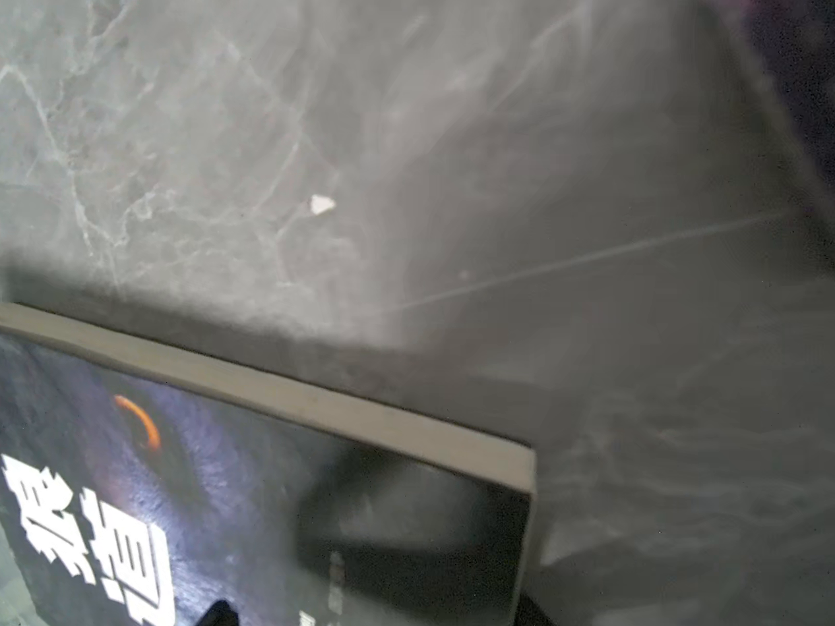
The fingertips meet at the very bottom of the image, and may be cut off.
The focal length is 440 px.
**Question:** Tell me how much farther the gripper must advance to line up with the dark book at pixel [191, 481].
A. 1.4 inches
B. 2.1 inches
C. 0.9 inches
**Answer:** C

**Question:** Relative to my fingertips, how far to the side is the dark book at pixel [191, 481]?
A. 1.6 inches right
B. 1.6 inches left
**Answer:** B

